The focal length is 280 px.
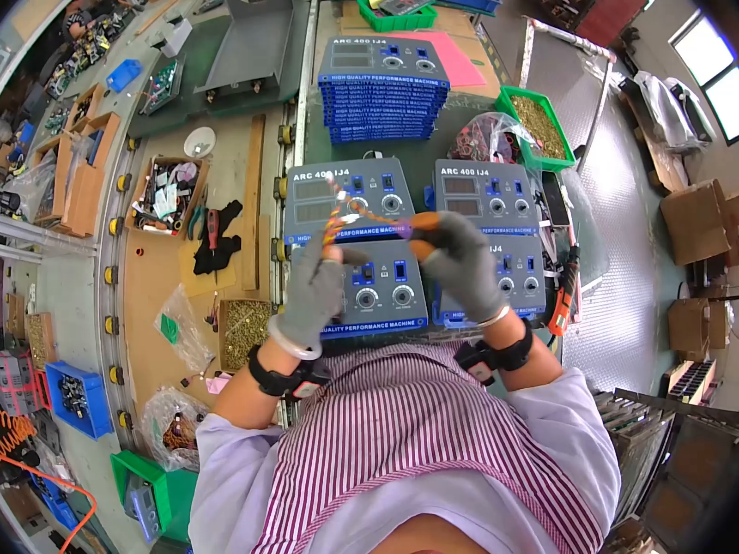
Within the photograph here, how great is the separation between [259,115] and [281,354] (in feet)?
2.239

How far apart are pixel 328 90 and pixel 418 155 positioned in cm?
26.9

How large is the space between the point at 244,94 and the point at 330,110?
311 mm

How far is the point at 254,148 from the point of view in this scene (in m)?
0.644

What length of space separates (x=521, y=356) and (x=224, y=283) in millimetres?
624

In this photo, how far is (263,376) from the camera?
29.3cm

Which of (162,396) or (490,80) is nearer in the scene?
(162,396)

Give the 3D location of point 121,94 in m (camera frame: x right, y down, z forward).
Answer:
(-0.926, -0.696, 0.580)

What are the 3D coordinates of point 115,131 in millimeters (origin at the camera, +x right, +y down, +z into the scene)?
(-840, -488, 556)

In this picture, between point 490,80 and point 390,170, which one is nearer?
point 390,170

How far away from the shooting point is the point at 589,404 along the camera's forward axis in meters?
0.227

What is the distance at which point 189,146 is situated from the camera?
64.9cm

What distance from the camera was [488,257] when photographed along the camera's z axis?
0.270 m

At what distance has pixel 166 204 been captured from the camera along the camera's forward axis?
1.968 ft

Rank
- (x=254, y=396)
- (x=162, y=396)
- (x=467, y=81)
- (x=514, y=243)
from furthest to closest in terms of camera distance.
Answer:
(x=467, y=81) → (x=162, y=396) → (x=514, y=243) → (x=254, y=396)

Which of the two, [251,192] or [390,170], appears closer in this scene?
[390,170]

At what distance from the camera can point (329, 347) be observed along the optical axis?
545mm

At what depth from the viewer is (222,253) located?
0.617 m

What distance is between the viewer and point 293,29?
62.0cm

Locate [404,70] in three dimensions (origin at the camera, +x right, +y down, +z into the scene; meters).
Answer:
(0.066, -0.357, 0.395)

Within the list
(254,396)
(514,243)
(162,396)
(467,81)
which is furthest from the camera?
(467,81)

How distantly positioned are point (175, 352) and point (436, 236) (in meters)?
0.669

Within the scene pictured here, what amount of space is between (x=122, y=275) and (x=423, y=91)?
35.04 inches
